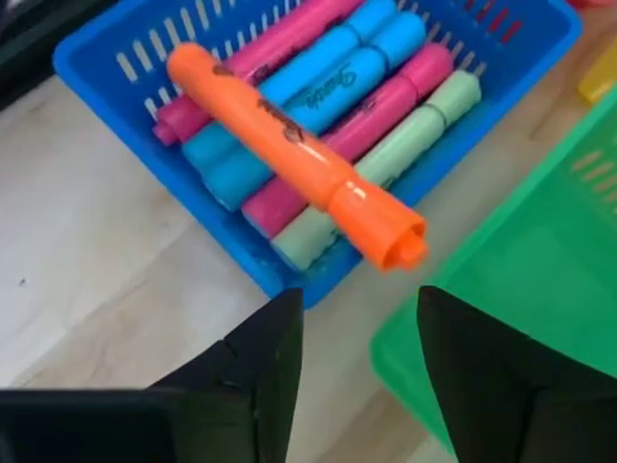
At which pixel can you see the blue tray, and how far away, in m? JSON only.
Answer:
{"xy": [118, 52], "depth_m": 0.146}

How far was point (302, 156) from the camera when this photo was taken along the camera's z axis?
0.124 meters

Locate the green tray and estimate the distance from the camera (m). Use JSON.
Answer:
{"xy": [581, 257], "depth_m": 0.187}

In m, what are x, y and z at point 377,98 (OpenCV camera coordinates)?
(0.030, -0.058, 0.179)

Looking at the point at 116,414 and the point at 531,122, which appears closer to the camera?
the point at 116,414

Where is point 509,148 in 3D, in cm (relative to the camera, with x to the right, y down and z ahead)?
(9.9, -4.1, 19.9)

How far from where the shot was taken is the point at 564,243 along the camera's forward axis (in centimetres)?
18.8

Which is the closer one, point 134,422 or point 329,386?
point 134,422

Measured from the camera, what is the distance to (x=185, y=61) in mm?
153

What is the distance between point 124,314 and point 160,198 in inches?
1.96

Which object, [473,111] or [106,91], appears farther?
[473,111]

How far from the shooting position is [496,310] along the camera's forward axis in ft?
0.586

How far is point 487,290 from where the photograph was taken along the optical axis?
0.591 ft

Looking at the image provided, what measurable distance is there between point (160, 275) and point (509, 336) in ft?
0.457

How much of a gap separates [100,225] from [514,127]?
0.646 feet

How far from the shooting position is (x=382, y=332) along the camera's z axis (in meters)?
0.119

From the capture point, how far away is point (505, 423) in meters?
0.064

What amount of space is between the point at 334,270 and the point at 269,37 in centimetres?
11.5

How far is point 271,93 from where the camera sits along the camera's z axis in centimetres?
17.5
